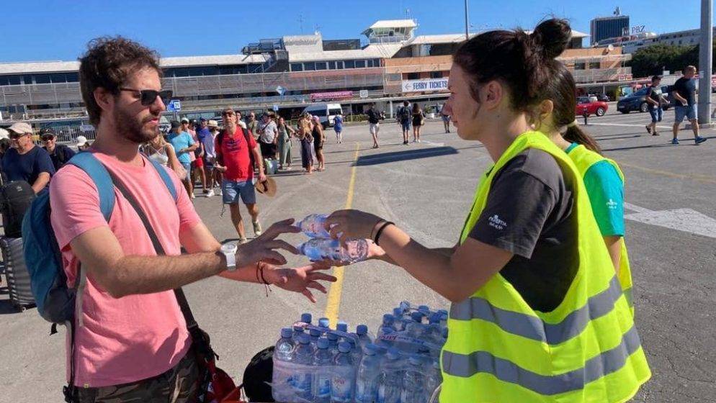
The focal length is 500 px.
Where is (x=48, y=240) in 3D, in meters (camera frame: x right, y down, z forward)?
(-1.14, 0.14, 1.84)

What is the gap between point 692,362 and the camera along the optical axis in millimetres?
3611

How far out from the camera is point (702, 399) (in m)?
3.21

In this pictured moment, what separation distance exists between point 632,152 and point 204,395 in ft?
46.7

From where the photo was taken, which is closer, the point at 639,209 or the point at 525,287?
the point at 525,287

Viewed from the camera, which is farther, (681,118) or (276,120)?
(276,120)

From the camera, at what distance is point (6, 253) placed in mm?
5844

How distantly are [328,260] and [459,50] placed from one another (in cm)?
125

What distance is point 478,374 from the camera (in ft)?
4.89

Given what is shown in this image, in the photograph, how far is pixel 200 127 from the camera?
15281 mm

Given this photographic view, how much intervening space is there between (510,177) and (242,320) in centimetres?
411

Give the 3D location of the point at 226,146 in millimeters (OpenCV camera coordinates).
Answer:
(-2165, -907, 8219)

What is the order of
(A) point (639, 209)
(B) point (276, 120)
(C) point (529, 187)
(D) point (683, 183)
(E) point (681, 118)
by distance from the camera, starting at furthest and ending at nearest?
(B) point (276, 120)
(E) point (681, 118)
(D) point (683, 183)
(A) point (639, 209)
(C) point (529, 187)

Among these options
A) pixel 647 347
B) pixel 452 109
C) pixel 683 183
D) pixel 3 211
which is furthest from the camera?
pixel 683 183

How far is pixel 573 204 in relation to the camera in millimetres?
1440

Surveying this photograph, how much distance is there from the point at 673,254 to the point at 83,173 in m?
6.14

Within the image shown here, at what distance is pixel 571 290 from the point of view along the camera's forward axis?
1.46 m

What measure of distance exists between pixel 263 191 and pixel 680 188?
7.51 meters

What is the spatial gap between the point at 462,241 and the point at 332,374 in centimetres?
113

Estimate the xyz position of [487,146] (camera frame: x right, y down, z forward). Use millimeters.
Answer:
(432, -184, 1669)

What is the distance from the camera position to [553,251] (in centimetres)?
145

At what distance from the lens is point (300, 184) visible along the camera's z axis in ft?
45.4
